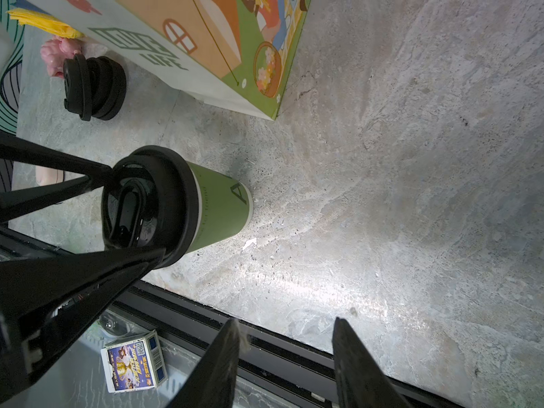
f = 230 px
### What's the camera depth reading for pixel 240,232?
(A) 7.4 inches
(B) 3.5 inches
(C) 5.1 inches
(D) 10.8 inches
(D)

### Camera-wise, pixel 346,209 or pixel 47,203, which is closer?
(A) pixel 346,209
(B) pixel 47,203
(B)

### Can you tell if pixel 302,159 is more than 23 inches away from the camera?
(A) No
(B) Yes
(A)

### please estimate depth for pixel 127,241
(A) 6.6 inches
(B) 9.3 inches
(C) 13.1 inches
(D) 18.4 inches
(A)

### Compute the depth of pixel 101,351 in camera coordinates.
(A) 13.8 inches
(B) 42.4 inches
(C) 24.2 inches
(A)

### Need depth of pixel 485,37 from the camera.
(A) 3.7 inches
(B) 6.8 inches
(B)

